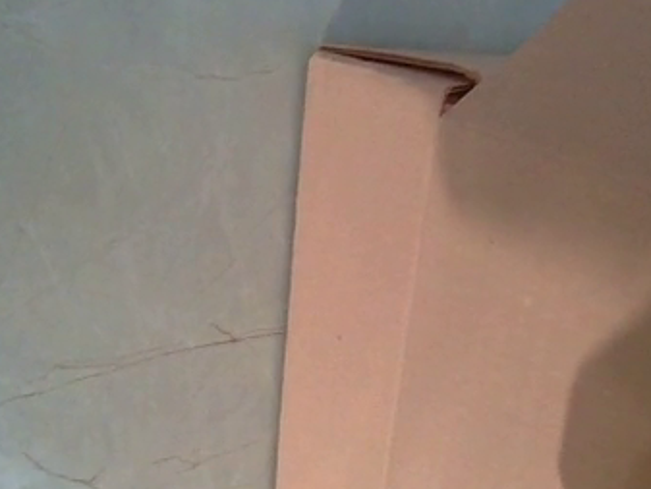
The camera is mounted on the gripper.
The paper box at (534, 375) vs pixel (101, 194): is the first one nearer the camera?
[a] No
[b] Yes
b
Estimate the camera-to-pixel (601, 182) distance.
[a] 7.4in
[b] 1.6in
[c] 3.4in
c
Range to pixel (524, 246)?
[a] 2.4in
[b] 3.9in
b
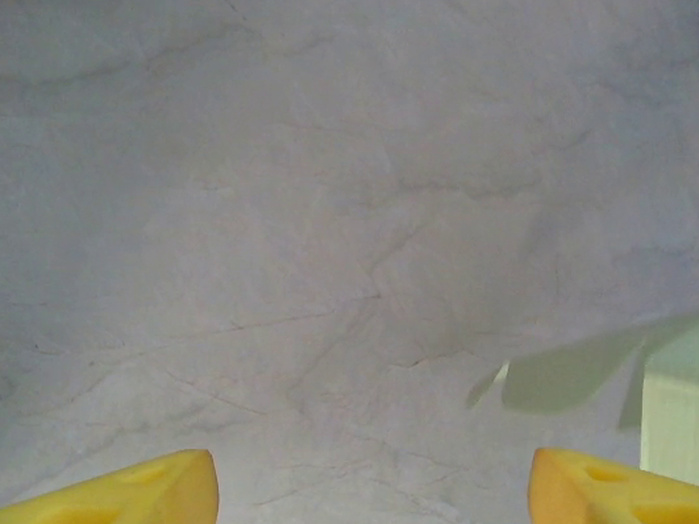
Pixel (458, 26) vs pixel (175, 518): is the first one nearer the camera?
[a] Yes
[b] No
b
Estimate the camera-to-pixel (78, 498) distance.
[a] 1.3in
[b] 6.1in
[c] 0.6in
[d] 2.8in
d
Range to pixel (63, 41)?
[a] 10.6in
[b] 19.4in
a
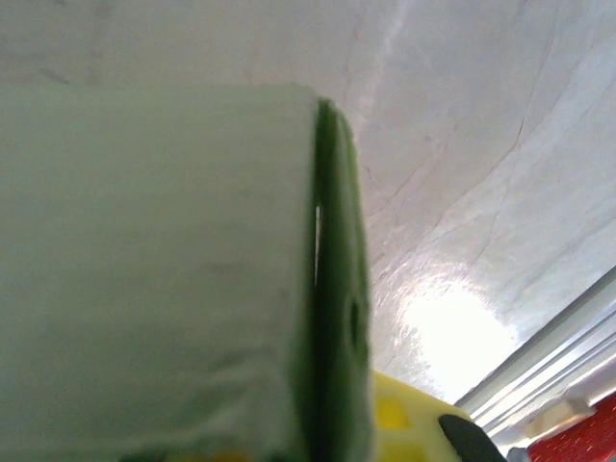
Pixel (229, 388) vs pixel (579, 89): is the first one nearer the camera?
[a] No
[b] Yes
b
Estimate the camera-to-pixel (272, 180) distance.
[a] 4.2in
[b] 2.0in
a
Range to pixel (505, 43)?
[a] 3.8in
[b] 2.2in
a
